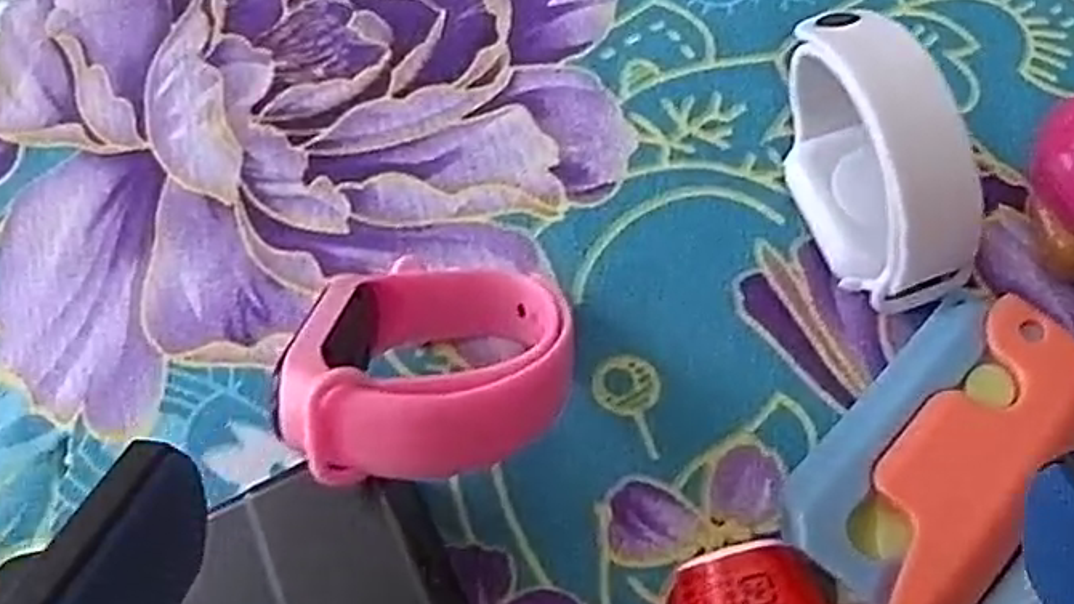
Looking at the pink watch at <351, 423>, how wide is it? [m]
Around 0.050 metres across.
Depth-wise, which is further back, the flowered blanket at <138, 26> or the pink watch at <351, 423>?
The flowered blanket is more distant.
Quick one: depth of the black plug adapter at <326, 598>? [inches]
I'd say 5.8 inches.
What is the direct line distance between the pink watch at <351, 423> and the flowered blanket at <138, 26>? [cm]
17.2 centimetres or so.
